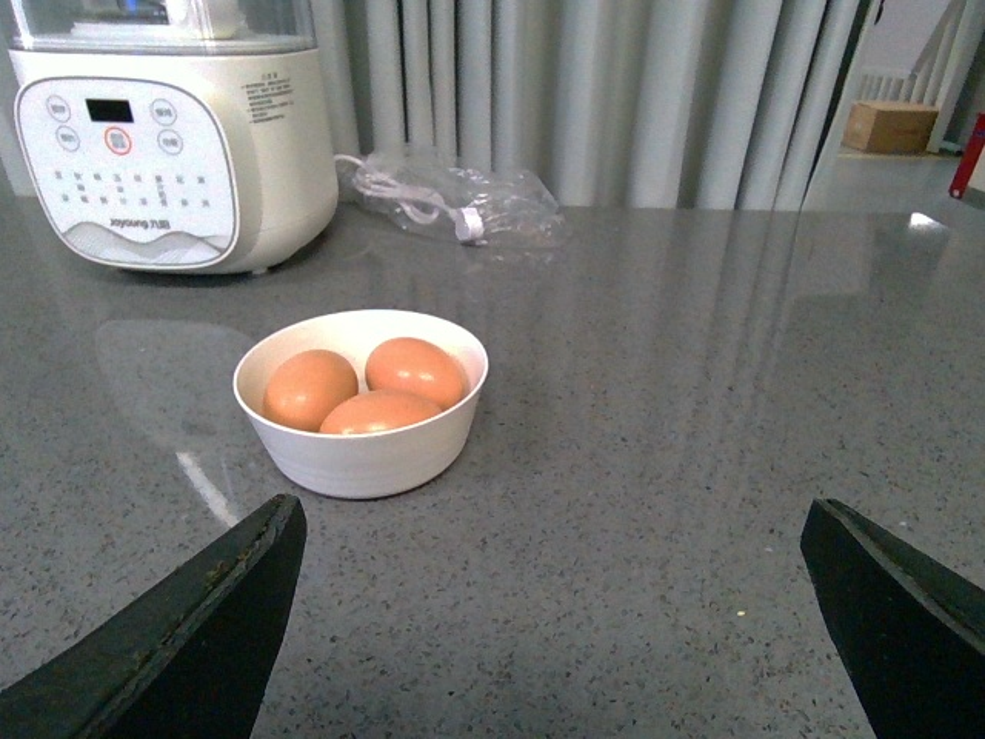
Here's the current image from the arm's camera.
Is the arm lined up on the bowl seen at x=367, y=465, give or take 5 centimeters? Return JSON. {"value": false}
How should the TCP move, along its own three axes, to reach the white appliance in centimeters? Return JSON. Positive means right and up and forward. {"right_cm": -22.4, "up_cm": 1.7, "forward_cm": 36.4}
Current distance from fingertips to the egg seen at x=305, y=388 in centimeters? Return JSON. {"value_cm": 21.1}
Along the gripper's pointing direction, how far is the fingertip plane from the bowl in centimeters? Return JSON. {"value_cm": 12.7}
